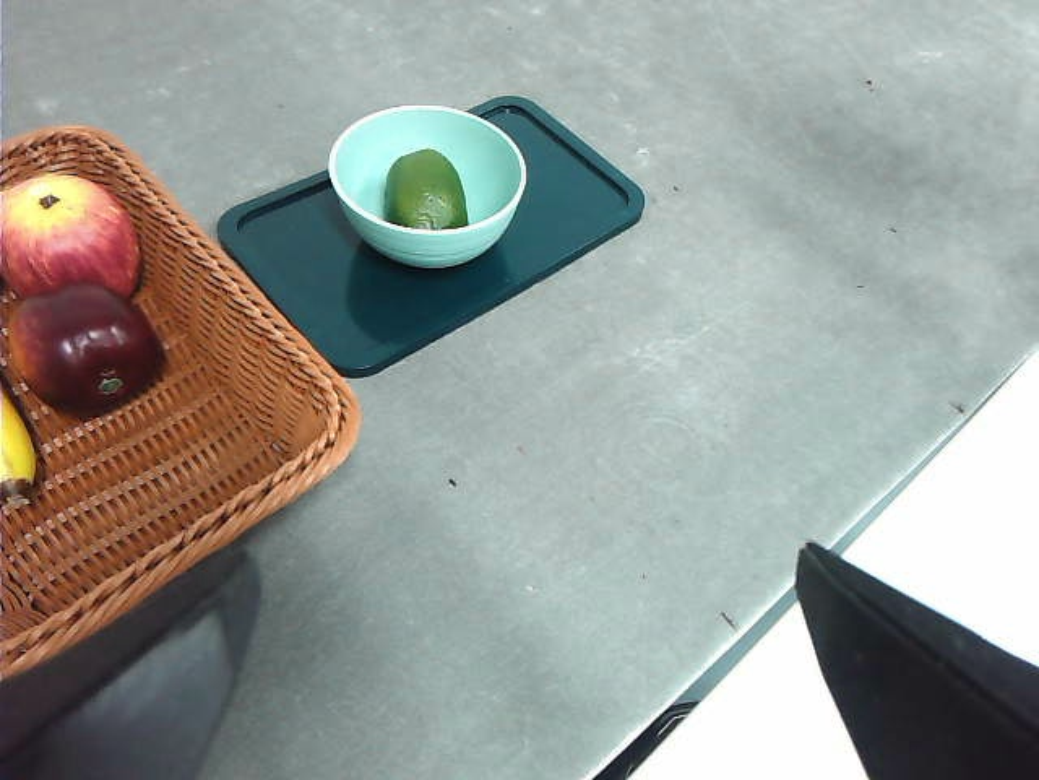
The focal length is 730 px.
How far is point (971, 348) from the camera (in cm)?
49.5
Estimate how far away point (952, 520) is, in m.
0.418
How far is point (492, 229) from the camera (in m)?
0.450
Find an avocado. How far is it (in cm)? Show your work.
Pixel: (424, 195)
Endpoints: (385, 189), (461, 189)
Span in pixels = 461 − 385 = 76 px
Physical span ≈ 4.8 cm
Distance = focal length × physical span / span in pixels = 730 × 4.8 / 76 = 46.1 cm
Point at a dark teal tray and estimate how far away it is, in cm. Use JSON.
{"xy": [369, 309], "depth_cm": 45.8}
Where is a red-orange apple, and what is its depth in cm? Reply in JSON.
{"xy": [67, 234], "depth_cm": 37.6}
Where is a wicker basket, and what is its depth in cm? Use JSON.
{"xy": [153, 483], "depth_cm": 37.3}
